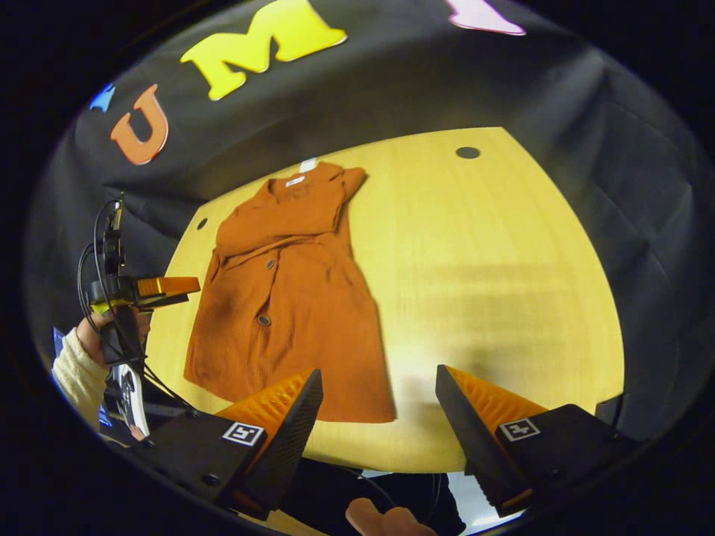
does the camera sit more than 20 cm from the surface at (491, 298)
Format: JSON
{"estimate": true}
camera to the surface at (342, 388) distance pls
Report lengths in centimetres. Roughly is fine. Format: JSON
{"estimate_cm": 27}
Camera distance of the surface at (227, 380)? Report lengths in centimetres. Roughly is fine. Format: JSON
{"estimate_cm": 32}
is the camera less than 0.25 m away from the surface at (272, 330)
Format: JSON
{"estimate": false}
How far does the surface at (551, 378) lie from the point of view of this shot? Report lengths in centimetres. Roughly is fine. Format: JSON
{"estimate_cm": 18}
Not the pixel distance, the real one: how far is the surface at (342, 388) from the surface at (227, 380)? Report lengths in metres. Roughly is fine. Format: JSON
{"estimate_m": 0.22}
